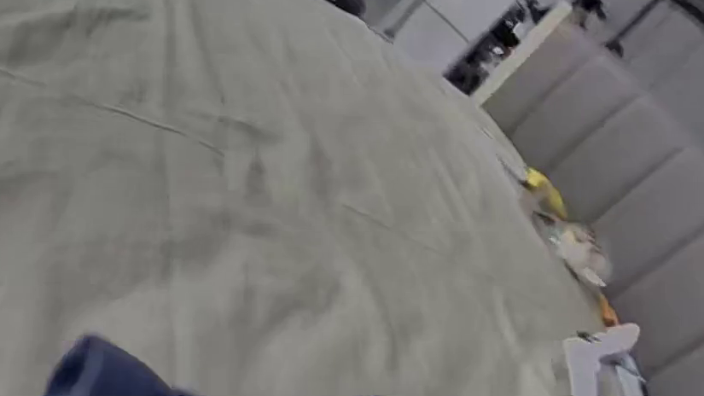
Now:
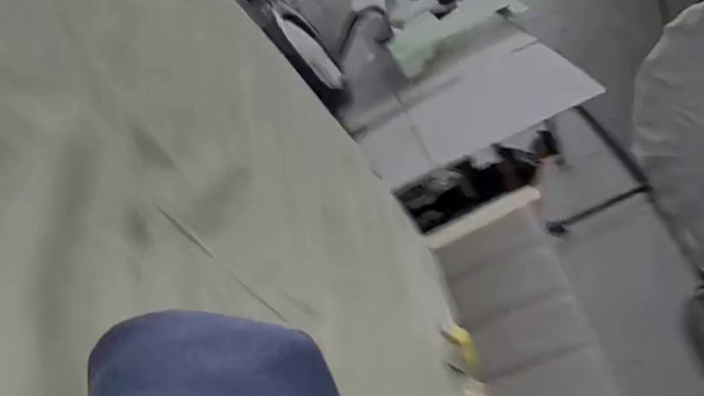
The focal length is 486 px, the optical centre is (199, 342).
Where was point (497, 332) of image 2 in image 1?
[580, 164]
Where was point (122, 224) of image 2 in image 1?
out of view
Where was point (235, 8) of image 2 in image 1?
out of view
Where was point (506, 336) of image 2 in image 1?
[590, 166]
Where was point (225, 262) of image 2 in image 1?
[52, 75]
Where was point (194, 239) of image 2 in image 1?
out of view
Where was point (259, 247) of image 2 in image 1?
[132, 62]
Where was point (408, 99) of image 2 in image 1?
out of view
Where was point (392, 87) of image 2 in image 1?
out of view
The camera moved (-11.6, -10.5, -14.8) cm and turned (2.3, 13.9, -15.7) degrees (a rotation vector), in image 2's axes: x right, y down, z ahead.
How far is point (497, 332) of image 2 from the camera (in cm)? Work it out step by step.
Same point in image 1: (580, 164)
Lens distortion: too large to triangulate
Estimated depth: about 108.1 cm
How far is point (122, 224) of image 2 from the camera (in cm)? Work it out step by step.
Same point in image 1: out of view, so can't triangulate
Estimated depth: about 29.0 cm
